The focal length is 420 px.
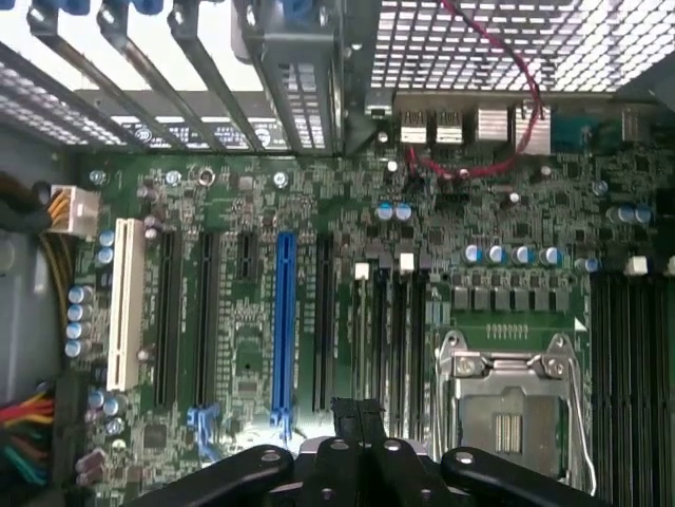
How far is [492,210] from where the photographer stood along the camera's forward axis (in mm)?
221

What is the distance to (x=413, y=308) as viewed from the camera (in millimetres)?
216

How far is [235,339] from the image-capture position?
0.218 metres

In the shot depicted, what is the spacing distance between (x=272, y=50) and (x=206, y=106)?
2.15 inches

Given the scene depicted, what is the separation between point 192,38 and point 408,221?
137 mm

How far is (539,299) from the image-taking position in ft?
0.693

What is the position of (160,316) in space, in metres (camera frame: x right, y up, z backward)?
(-0.090, -0.030, -0.212)

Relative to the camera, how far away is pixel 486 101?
193mm

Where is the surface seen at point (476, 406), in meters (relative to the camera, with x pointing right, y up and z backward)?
(0.071, -0.075, -0.211)

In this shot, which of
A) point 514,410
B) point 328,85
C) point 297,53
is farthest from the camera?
point 514,410

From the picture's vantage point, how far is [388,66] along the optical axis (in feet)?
0.550

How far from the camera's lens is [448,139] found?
20.7 centimetres

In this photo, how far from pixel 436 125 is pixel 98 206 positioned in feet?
0.604

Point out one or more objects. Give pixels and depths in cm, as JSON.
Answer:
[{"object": "silver processor socket", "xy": [506, 413], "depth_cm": 21.1}]

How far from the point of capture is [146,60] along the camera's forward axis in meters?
0.132

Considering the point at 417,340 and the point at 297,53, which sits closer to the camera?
the point at 297,53

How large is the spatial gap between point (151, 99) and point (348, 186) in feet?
0.338

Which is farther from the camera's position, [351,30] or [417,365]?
[417,365]
